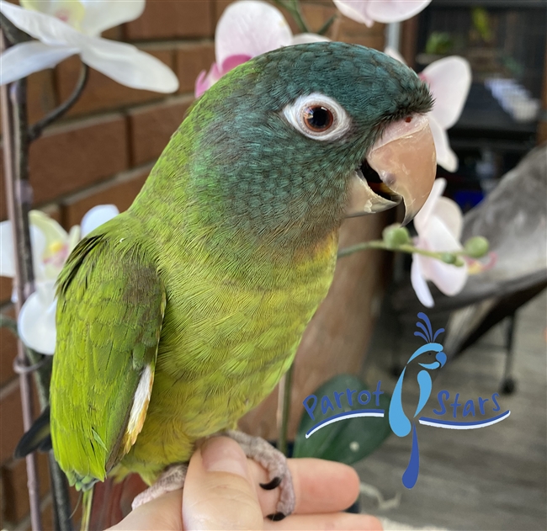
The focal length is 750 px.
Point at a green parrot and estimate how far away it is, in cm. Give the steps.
Position in the image: (226, 254)
Opposite edges: (68, 476), (378, 52)
Size in pixels = sqrt((378 - 68)**2 + (476 - 52)**2) = 525 px
Physical size ~ 14.0 cm
Depth = focal length * physical size / size in pixels = 750 * 14.0 / 525 = 20.0 cm
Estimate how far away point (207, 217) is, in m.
0.200
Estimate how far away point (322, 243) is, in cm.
20.9
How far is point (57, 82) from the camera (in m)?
0.258
